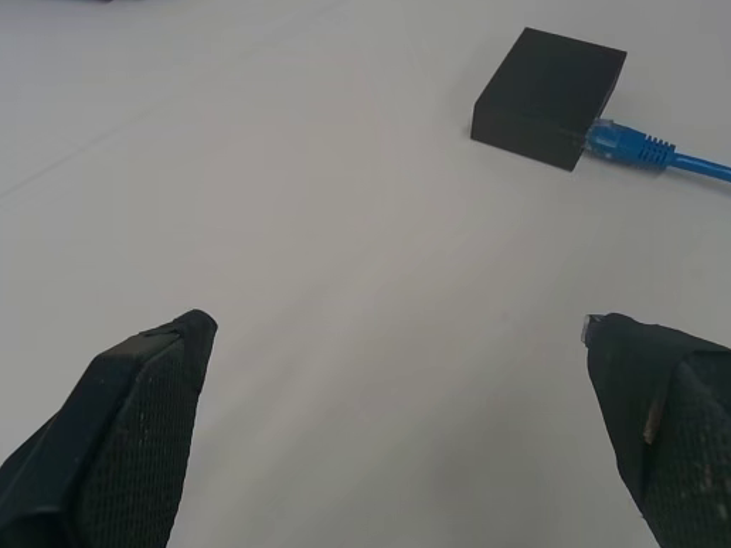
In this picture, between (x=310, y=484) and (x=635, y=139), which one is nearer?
(x=310, y=484)

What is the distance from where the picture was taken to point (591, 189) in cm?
21.4

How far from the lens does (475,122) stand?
0.748 ft

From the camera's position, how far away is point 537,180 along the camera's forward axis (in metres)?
0.22

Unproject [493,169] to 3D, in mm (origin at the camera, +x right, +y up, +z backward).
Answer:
(51, 42, -225)

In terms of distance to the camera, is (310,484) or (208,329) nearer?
(208,329)

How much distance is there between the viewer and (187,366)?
0.09m

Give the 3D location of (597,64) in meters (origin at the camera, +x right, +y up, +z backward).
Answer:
(0.093, 0.085, -0.227)

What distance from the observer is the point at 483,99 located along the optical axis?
8.79 inches

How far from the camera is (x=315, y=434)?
159 millimetres

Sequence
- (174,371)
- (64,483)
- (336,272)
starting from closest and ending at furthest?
(64,483) < (174,371) < (336,272)

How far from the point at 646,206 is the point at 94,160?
22.8cm

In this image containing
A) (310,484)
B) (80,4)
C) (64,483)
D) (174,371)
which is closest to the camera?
(64,483)

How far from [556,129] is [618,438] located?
15.1 cm

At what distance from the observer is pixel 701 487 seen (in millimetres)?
67

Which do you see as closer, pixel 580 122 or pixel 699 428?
pixel 699 428

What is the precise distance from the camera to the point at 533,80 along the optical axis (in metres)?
0.23

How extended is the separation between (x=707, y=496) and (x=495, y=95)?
18.6 cm

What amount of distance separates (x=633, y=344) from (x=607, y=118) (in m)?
0.18

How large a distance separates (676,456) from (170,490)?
69 mm

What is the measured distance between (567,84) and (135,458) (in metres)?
0.21

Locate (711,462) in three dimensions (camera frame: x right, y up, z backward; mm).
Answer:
(41, -22, -65)

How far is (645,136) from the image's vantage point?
21.5cm
